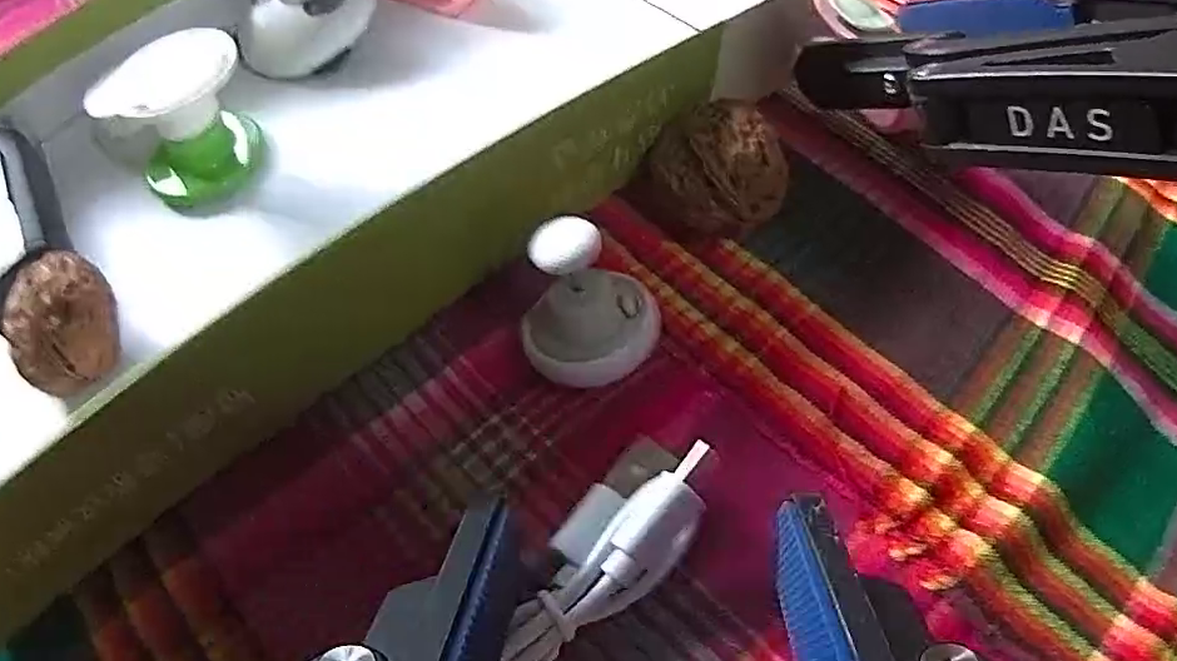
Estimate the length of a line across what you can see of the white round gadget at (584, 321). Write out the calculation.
Real span ≈ 2.8 cm
Edge pixels: (527, 250), (627, 374)
Apparent span = sqrt((627 - 527)^2 + (374 - 250)^2) = 159 px
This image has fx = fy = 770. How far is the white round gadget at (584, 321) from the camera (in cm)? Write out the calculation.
Distance = focal length * real span / apparent span = 770 * 2.8 / 159 = 13.6 cm
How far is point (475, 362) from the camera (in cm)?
15.0
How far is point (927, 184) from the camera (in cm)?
18.9
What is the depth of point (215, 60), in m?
0.151
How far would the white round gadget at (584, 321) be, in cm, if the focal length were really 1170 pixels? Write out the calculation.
Distance = focal length * real span / apparent span = 1170 * 2.8 / 159 = 20.6 cm
